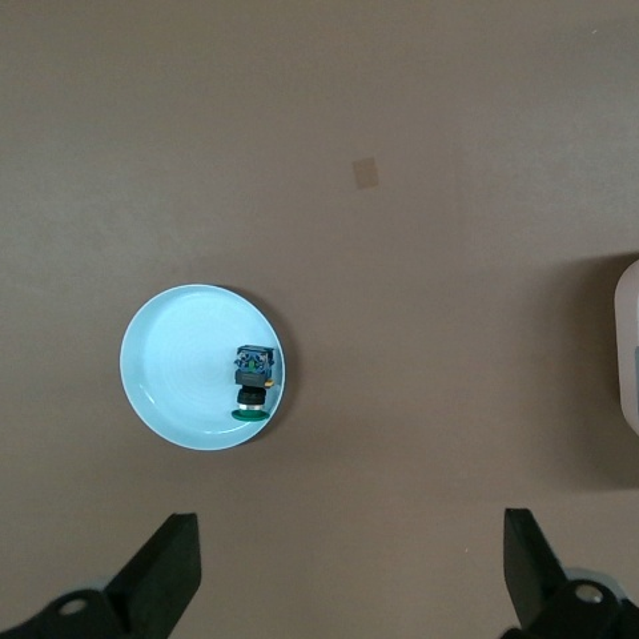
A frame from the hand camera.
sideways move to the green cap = Left by 131 millimetres
